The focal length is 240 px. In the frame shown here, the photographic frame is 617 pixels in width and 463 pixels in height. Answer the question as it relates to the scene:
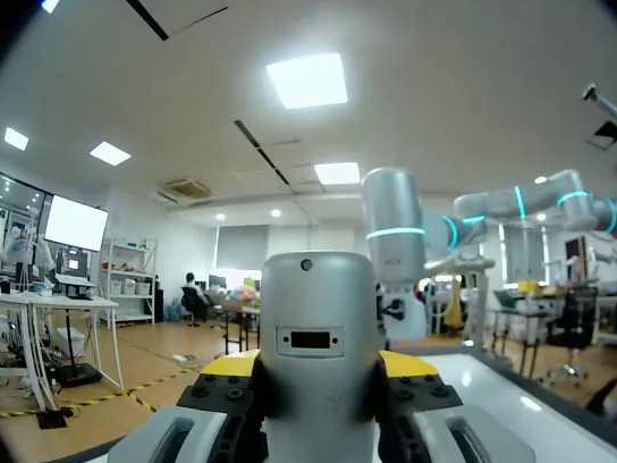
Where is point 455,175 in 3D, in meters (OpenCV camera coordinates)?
(2.229, -0.910, 3.133)

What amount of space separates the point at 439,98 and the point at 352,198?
2599mm

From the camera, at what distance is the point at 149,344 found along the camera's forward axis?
8.240ft

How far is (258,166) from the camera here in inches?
133.25

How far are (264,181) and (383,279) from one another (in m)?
3.748

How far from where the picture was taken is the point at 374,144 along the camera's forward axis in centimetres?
272.4

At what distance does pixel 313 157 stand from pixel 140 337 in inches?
144.35

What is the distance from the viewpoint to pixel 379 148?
2.787 m

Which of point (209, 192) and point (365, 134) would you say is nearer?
point (365, 134)

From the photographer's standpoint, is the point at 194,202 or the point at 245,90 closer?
the point at 245,90

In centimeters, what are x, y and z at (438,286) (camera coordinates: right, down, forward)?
(257.6, 106.7, 419.5)

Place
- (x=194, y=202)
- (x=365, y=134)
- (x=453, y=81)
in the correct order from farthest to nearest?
(x=194, y=202) → (x=365, y=134) → (x=453, y=81)

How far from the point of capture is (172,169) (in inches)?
129.00

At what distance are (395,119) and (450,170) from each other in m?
1.460

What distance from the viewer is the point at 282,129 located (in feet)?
8.340

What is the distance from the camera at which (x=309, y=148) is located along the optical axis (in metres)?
2.907

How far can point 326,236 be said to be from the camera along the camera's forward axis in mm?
5138
